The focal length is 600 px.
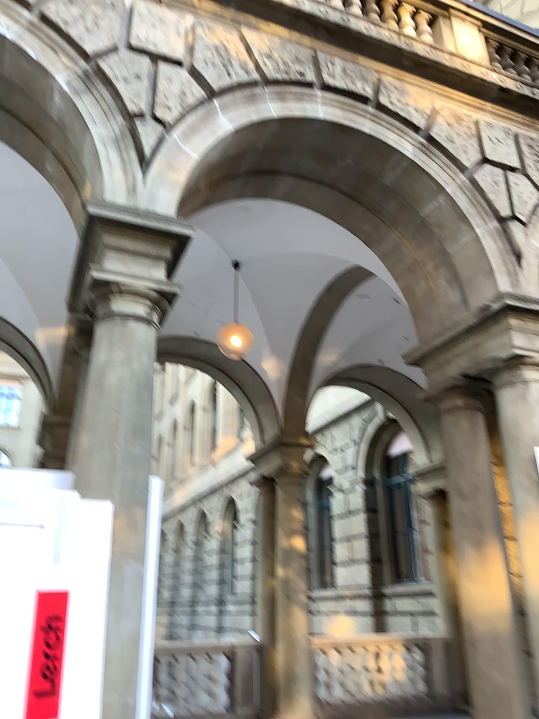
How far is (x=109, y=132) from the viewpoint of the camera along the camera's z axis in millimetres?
3773

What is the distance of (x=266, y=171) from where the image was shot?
15.6 feet

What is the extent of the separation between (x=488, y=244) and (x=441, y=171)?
2.31ft

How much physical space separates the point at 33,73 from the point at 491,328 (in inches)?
145

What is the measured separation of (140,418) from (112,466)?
0.93 feet

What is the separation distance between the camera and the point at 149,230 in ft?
11.4

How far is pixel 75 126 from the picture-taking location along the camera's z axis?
3875 millimetres

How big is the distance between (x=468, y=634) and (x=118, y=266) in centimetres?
364

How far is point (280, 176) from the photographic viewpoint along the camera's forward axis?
482 cm

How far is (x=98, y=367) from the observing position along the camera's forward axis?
3309 mm

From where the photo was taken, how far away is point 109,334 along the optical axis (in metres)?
3.31

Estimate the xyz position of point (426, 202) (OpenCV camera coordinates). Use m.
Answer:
(1.29, -1.22, 4.87)

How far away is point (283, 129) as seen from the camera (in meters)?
4.54

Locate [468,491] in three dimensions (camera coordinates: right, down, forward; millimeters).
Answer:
(1585, 1102, 4727)

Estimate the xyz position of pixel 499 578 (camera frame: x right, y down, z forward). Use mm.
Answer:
(1712, 1676, 4426)

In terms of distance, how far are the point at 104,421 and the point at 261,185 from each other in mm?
2518

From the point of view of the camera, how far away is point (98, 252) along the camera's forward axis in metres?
3.48

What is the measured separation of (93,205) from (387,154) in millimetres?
2435
